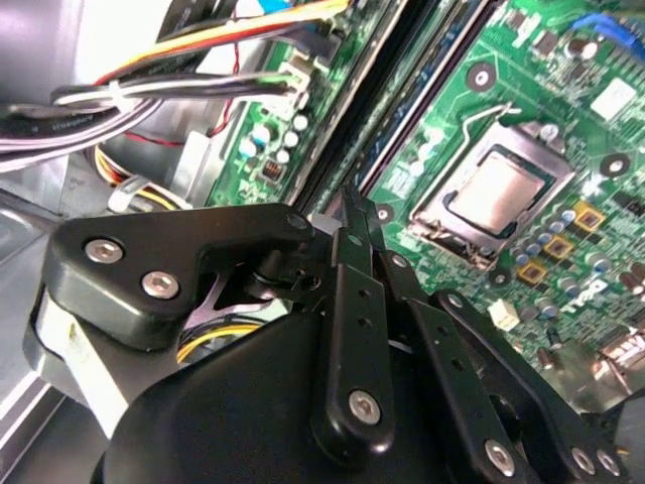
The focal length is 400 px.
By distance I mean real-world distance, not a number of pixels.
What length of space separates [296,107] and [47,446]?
0.192 m

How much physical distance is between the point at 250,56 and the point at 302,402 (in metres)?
0.155

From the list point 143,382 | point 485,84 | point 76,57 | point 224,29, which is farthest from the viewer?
point 76,57

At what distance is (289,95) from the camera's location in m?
0.151

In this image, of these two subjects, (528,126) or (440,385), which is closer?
(440,385)

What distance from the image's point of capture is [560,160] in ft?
0.569

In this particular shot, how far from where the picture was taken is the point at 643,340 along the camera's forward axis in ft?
0.728

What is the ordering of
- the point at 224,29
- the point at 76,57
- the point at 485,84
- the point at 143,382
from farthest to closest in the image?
the point at 76,57 > the point at 485,84 > the point at 224,29 > the point at 143,382

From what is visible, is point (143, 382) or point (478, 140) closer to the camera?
point (143, 382)

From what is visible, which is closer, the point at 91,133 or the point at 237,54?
the point at 91,133

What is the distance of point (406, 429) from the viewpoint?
7.4 cm

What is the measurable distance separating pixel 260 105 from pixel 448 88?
8.2 centimetres

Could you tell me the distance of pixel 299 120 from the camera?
0.553ft

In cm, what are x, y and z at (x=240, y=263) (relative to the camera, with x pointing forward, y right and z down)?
(11.1, -2.2, 0.7)

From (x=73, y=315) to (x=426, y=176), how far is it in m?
0.156

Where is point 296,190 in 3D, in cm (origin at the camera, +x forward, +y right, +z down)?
(17.1, -1.0, -2.1)

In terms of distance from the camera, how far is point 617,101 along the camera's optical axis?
163 millimetres

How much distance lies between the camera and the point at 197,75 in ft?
0.418

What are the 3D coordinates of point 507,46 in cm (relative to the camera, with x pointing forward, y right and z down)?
(15.7, 7.4, -7.6)

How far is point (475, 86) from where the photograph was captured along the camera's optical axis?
165 millimetres

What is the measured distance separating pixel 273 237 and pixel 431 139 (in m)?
0.103

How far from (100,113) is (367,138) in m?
0.105

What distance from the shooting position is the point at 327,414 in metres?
0.062
